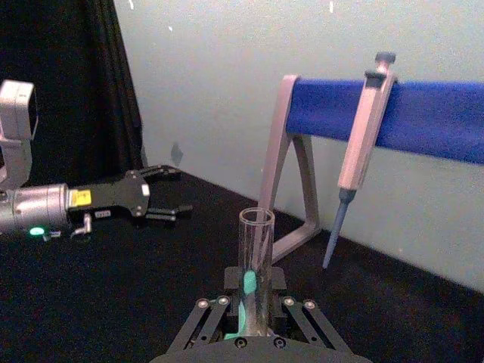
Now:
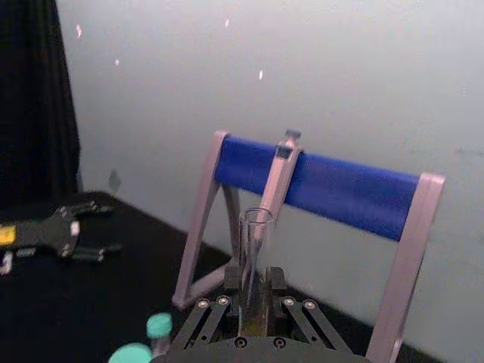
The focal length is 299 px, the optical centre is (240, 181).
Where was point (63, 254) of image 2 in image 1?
[137, 214]
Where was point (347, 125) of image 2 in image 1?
[449, 49]
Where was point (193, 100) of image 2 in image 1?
[252, 54]
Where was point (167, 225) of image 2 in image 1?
[233, 193]
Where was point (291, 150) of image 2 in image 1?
[384, 77]
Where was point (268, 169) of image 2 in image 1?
[354, 106]
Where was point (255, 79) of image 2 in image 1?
[325, 14]
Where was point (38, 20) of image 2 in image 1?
[94, 0]
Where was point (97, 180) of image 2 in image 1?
[160, 155]
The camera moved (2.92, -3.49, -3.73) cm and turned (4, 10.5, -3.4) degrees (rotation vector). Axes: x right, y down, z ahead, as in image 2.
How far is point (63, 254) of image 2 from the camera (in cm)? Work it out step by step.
Match in image 1: (137, 214)
Lens distortion: small
With the camera's turn undone = (137, 214) rotated by (-4, -10.5, 3.4) degrees = (67, 231)
Parallax in y = 231 - 254 = -23 px
Pixels from centre = 231 - 181 = 50 px
Depth = (focal length * move down - pixels from centre * move ahead) / parallax = (299 * (-3.49) - 50 * (-3.73)) / (-23) = (-1043.51 - (-186.5)) / (-23) = -857.01 / (-23) = 37.3 cm
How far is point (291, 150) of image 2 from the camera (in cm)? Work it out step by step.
Match in image 1: (384, 77)
Lens distortion: small
With the camera's turn undone = (384, 77) rotated by (-4, -10.5, 3.4) degrees = (324, 112)
Parallax in y = 112 - 150 = -38 px
Pixels from centre = 112 - 181 = -69 px
Depth = (focal length * move down - pixels from centre * move ahead) / parallax = (299 * (-3.49) - (-69) * (-3.73)) / (-38) = (-1043.51 - 257.37) / (-38) = -1300.88 / (-38) = 34.2 cm
